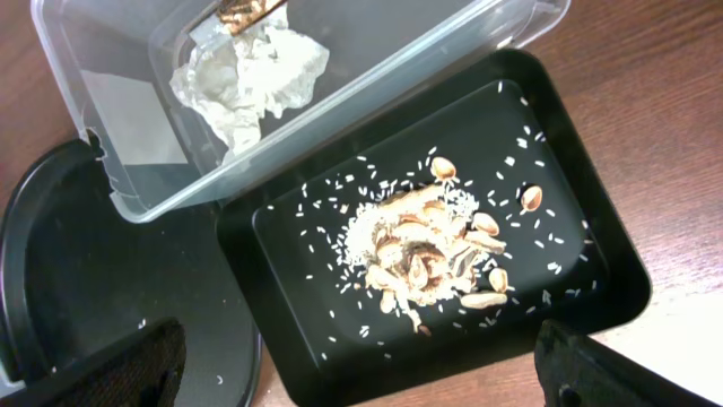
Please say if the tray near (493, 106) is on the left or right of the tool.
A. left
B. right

B

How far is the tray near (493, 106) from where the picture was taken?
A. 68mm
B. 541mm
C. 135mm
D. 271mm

D

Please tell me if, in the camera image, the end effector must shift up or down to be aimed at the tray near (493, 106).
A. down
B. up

B

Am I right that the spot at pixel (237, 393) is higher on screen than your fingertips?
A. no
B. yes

A

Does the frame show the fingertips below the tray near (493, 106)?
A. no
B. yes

B

